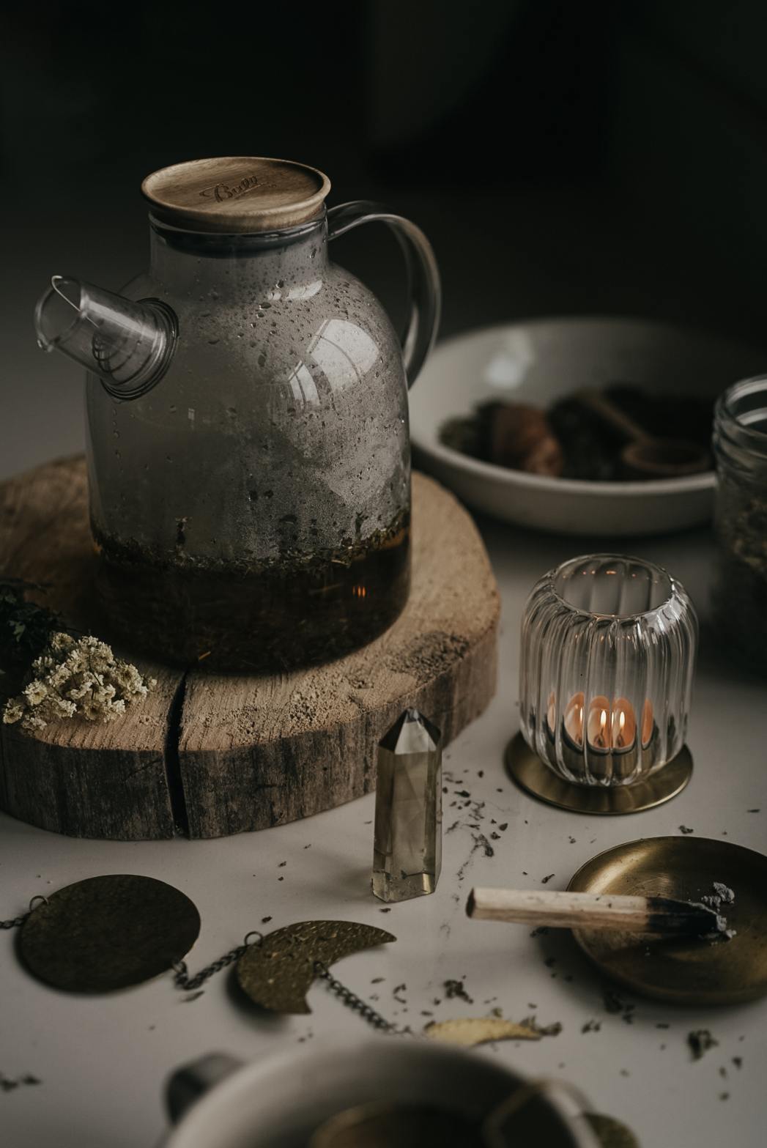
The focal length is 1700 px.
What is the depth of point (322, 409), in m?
0.661
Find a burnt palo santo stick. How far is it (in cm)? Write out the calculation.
Location: (593, 911)
Endpoints: (467, 902), (726, 921)
Size in pixels = √((726 - 467)² + (921 - 902)²) = 260 px
Real size ≈ 9.3 cm
Distance from the camera = focal length × real size / size in pixels = 1700 × 9.3 / 260 = 60.8 cm
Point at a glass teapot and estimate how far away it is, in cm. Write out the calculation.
Location: (246, 423)
Endpoints: (242, 157), (253, 670)
Size in pixels = √((253 - 242)² + (670 - 157)²) = 513 px
Real size ≈ 20.1 cm
Distance from the camera = focal length × real size / size in pixels = 1700 × 20.1 / 513 = 66.6 cm
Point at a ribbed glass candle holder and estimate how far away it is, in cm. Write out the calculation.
Location: (606, 669)
Endpoints: (599, 784), (613, 554)
Size in pixels = √((613 - 599)² + (784 - 554)²) = 230 px
Real size ≈ 9.3 cm
Distance from the camera = focal length × real size / size in pixels = 1700 × 9.3 / 230 = 68.7 cm
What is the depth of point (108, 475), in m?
0.685
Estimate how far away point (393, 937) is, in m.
0.638
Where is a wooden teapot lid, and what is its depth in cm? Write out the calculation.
Location: (236, 193)
Endpoints: (146, 195), (330, 188)
Size in pixels = √((330 - 146)² + (195 - 188)²) = 184 px
Real size ≈ 7.0 cm
Distance from the camera = focal length × real size / size in pixels = 1700 × 7.0 / 184 = 64.7 cm
